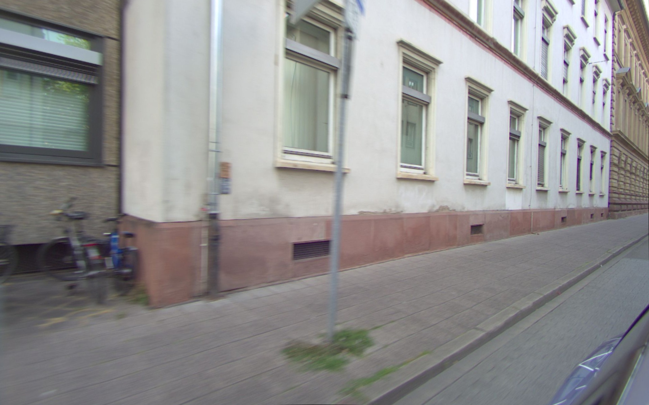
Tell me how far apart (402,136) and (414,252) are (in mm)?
2747

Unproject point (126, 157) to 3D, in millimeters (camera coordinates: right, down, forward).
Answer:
(-3099, -641, 5366)

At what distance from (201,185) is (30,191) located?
2.55 m

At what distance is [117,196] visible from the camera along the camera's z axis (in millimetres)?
5351

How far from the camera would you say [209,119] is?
4.31 m

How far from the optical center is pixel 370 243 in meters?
6.33

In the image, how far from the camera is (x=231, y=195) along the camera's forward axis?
4.54 m

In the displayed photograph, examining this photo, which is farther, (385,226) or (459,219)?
(459,219)

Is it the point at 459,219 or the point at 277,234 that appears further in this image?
the point at 459,219

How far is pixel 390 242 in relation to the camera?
22.2 feet

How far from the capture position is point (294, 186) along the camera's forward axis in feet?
17.1

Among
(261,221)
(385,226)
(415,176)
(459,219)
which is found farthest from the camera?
(459,219)

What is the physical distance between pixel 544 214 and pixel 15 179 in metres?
15.5

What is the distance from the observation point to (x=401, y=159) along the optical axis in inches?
328

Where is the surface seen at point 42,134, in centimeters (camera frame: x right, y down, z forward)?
(-406, -91, 491)

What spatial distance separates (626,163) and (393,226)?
28952 millimetres

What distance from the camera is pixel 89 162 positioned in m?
5.06

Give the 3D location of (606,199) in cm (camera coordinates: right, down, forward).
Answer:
(1863, 4, 2180)

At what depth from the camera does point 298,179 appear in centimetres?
521

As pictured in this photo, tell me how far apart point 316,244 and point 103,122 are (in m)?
3.82

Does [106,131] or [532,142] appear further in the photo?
[532,142]

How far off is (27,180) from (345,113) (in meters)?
4.56

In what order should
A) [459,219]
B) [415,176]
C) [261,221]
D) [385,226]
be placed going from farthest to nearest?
[459,219] > [415,176] > [385,226] > [261,221]
